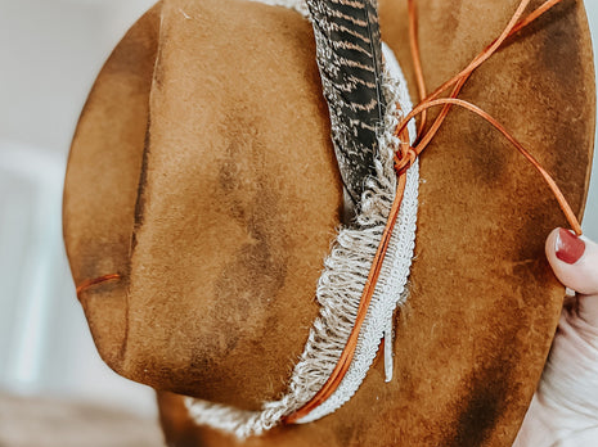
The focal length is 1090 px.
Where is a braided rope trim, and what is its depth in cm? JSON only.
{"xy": [344, 278], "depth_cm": 51.7}
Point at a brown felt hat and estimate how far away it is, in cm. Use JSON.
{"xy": [270, 220], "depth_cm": 51.6}
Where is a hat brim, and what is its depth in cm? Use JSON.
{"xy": [463, 261], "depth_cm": 49.4}
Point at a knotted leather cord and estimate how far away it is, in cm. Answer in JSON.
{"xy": [416, 150], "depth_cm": 50.8}
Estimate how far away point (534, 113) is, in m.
0.485
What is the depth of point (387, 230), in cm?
50.2
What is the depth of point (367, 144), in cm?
51.0
